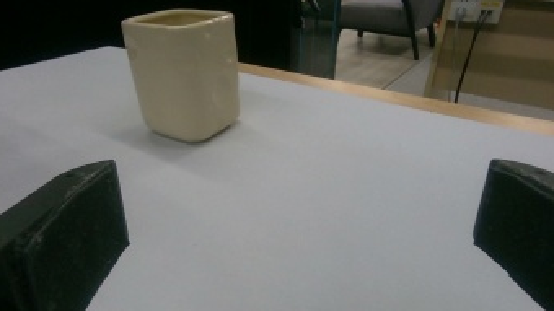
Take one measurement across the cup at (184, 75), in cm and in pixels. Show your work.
Real span ≈ 9.5 cm
Opposite edges: (134, 80), (236, 70)
Span in the image = √((236 - 134)² + (80 - 70)²) = 102 px
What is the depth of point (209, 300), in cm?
19.5
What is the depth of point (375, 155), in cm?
32.6
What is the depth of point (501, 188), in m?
0.08
